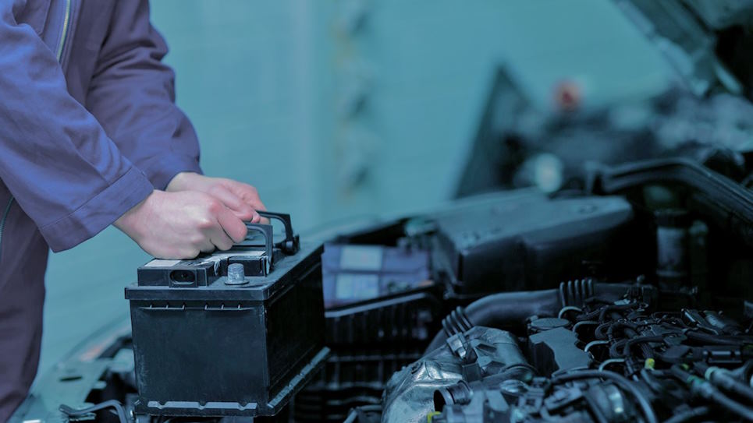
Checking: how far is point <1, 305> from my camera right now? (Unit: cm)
177 cm

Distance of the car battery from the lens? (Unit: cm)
159 cm

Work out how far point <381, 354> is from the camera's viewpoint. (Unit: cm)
200 cm

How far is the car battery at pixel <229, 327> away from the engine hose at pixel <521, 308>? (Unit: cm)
45 cm

